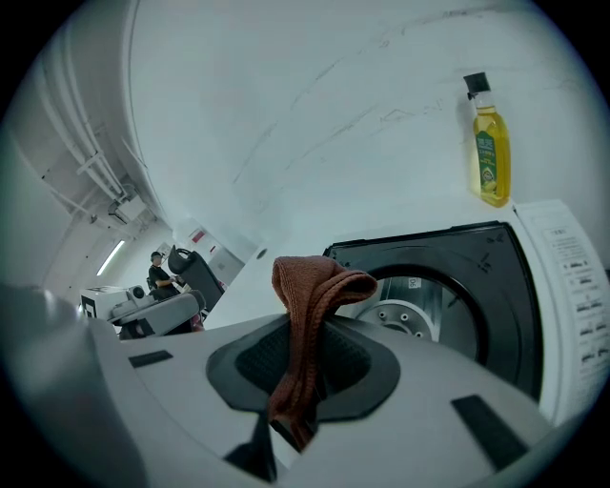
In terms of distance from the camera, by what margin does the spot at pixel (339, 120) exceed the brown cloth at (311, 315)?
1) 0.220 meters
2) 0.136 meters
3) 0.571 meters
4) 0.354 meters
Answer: 2
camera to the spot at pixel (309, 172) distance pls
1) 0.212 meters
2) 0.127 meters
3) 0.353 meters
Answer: 3
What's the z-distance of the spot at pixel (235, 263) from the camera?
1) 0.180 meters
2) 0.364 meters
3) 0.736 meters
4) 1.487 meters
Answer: 4
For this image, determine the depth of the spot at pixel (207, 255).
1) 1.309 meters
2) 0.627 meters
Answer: 1
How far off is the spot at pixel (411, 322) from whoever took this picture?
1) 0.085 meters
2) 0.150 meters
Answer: 1
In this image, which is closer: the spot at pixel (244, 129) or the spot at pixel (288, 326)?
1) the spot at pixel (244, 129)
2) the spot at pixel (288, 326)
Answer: 2
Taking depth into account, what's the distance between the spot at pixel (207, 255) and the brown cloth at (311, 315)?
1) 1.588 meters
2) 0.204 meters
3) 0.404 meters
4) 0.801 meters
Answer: 1
